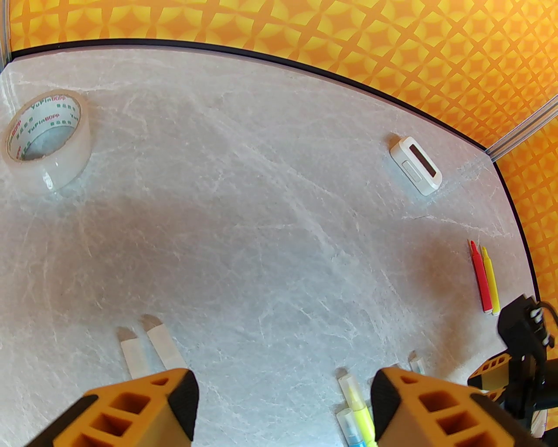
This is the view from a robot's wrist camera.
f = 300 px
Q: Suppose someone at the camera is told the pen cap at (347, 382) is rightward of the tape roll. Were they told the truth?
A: Yes
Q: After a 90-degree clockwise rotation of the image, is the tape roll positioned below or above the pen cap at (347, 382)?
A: Above
